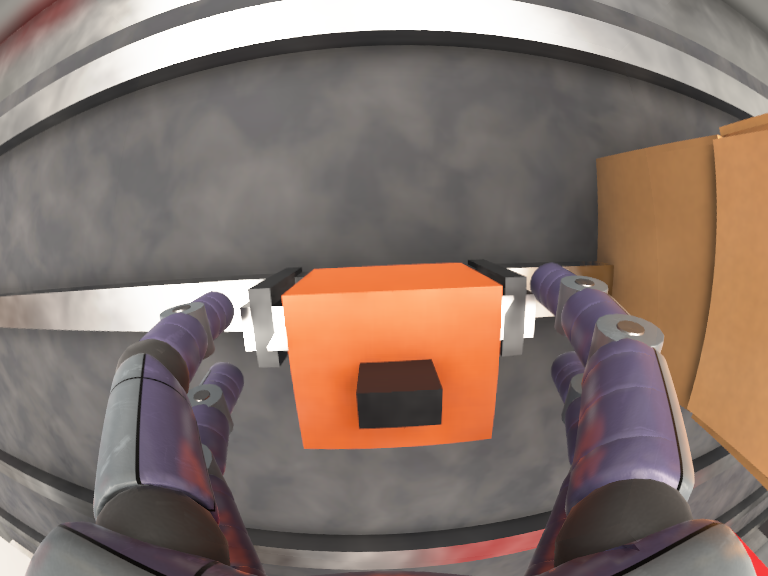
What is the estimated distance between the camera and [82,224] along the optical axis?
0.195m

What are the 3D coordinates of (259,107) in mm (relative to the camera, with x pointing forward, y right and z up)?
(185, -76, 111)

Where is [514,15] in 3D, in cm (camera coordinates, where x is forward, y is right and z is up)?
(15.7, 8.0, 16.6)

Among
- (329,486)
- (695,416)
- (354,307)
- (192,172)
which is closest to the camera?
(354,307)

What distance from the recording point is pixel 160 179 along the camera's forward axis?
0.192 meters

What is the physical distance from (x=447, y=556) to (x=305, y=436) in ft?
0.795

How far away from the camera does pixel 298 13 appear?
6.12 inches

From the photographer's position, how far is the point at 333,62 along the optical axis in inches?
7.12

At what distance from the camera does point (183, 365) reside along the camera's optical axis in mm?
86

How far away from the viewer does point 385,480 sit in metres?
0.238

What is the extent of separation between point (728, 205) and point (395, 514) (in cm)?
30.0

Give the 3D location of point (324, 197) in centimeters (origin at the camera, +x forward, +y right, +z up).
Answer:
(19.7, -3.5, 5.3)

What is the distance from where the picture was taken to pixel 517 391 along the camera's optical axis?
0.225 metres

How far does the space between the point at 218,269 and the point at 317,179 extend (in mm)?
84

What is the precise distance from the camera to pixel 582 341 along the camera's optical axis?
0.092 meters

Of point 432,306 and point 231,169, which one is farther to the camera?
point 231,169

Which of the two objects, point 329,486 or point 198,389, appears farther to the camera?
point 329,486

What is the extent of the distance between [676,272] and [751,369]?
0.067 m

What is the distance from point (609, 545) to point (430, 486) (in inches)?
9.60

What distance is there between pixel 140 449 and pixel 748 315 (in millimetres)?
187

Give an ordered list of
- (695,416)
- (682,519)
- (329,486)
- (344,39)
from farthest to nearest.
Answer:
(329,486) > (344,39) > (695,416) > (682,519)

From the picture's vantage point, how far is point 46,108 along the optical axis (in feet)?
0.509

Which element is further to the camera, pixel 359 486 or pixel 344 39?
pixel 359 486
